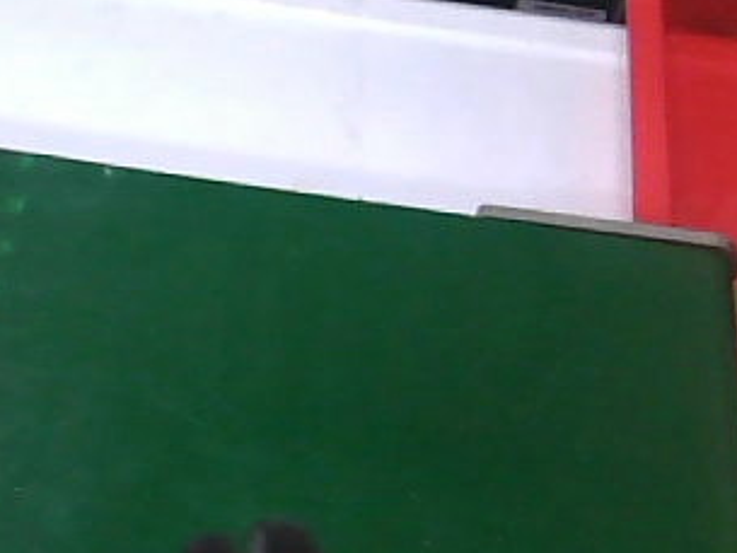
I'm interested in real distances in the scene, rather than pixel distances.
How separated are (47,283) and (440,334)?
0.115 metres

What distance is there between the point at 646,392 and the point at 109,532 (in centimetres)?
15.3

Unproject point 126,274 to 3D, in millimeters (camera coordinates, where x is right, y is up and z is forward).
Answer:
(-71, 1, 343)

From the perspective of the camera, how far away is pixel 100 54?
1.594ft

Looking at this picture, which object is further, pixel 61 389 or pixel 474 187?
pixel 474 187

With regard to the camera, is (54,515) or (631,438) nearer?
(54,515)

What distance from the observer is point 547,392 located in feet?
1.102

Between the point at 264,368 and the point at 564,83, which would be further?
the point at 564,83

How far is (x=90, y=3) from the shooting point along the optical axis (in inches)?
19.81

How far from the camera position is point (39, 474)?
30.4 centimetres

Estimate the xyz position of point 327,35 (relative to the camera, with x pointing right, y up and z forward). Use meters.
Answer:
(-0.018, 0.103, 0.508)

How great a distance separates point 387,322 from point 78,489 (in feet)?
0.328

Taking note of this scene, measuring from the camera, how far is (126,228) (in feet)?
1.158

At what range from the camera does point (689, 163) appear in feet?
1.590

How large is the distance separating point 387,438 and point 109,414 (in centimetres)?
7.6

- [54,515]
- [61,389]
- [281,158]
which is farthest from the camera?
[281,158]

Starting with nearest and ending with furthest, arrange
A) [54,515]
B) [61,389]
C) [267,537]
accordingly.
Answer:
[267,537], [54,515], [61,389]

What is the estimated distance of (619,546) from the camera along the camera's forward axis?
1.022 feet

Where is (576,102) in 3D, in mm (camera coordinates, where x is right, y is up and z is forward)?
(85, 71, 500)

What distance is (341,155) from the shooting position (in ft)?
1.538

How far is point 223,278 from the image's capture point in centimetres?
34.6

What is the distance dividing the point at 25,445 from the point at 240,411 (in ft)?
0.192

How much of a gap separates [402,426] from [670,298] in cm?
9.3
